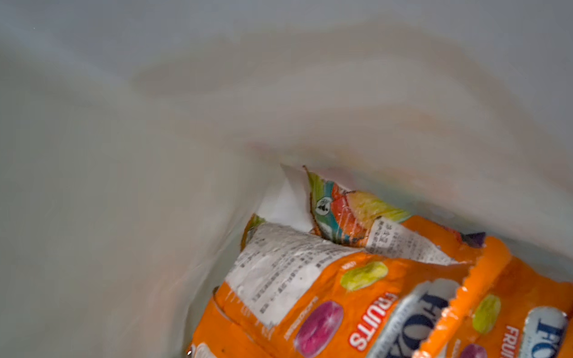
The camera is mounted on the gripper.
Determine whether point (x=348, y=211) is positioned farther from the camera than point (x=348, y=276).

yes

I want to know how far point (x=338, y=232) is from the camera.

Its depth is about 15cm.

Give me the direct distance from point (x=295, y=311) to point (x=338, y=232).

6cm

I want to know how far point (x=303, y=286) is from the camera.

Estimated at 11cm.

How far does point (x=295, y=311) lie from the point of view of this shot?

Maybe 10cm.

